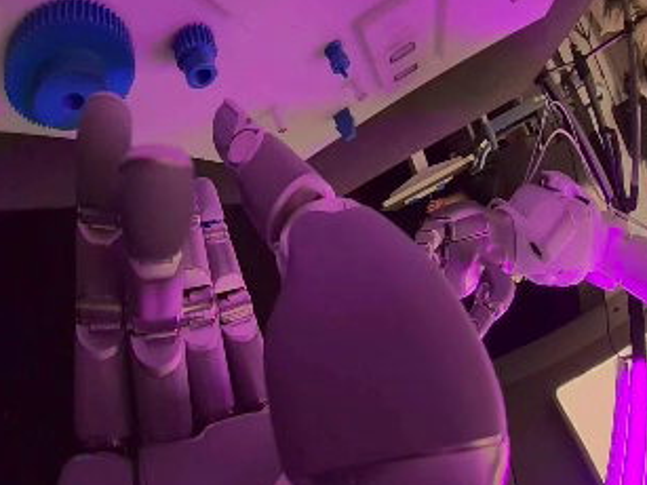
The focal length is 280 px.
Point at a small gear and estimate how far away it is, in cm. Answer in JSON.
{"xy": [197, 53], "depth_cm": 11.6}
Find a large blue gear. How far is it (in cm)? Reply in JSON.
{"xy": [70, 60], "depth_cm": 8.2}
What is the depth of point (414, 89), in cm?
29.2
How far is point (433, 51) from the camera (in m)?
0.21
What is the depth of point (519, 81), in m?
0.40
